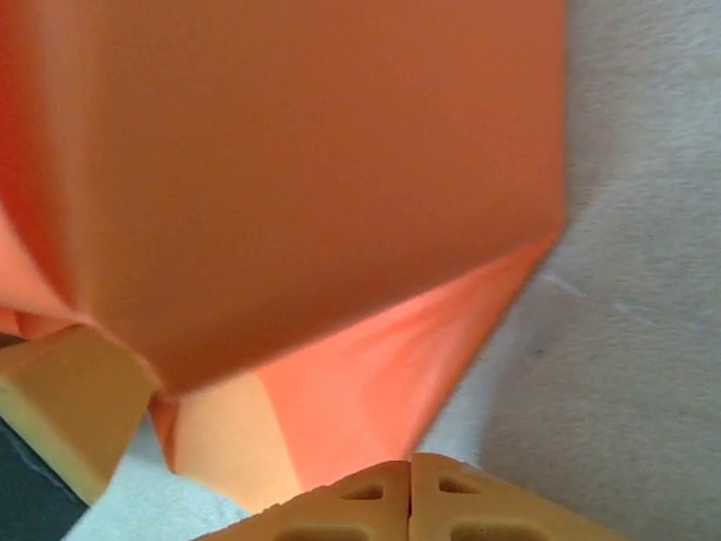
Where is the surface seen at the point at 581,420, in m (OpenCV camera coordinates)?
(0.032, 0.022, 0.088)

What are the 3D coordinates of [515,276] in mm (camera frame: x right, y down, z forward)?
(23, 1, 92)

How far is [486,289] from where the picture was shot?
9.5 cm

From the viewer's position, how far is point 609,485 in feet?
0.285

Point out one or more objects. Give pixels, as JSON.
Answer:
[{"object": "paper", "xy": [305, 93]}]

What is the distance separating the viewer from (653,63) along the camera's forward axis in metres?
0.077

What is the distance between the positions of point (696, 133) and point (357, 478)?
0.063 meters

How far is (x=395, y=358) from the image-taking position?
110 mm

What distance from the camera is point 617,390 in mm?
84

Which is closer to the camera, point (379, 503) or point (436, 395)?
point (379, 503)

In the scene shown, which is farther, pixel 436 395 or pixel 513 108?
pixel 436 395

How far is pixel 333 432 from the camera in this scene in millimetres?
122

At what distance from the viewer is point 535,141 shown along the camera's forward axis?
81 millimetres

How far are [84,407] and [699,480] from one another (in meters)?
0.108

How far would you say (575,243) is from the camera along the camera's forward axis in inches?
3.40

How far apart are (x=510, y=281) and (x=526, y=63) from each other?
1.25 inches

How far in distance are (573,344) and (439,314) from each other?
0.023 m

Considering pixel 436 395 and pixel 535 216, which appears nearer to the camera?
pixel 535 216
